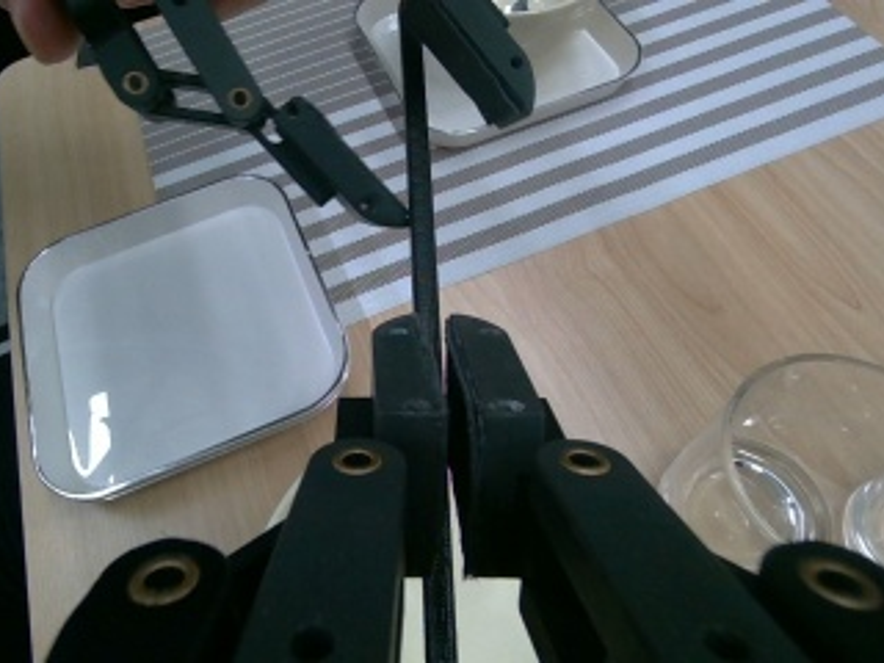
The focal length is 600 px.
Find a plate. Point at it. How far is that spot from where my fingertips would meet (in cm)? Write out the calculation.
Where the fingertips would meet: pixel (432, 366), depth ≈ 11.2 cm
Plate: pixel (186, 335), depth ≈ 31.4 cm
Ahead = object depth - fingertip depth = 31.4 - 11.2 = 20.2 cm
Right of the fingertips ≈ -11.2 cm
Down from the fingertips ≈ -0.4 cm
Total distance = √(ahead² + right² + down²) = √(20.2² + (-11.2)² + (-0.4)²) = 23.1 cm
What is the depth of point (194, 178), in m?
0.370
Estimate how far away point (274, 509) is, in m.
0.271
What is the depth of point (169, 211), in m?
0.334
